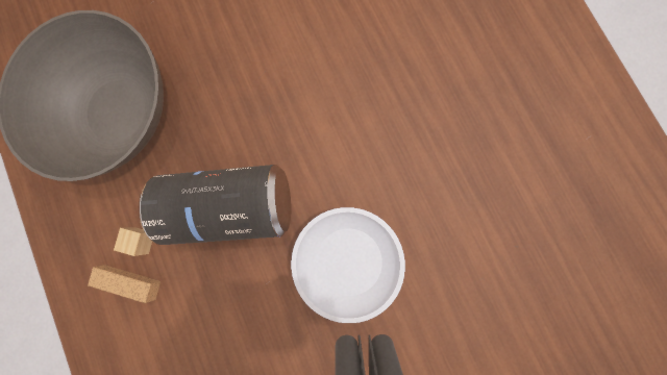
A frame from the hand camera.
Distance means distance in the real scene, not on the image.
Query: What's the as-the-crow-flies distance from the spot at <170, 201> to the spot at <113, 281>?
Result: 124 mm
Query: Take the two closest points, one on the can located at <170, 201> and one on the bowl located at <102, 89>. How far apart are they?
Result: 28 mm
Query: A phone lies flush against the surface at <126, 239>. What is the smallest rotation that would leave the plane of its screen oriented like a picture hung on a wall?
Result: 90°
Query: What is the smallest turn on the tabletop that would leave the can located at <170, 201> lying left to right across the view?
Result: 4°
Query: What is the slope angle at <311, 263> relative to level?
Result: 34°
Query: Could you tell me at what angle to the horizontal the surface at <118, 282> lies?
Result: 0°
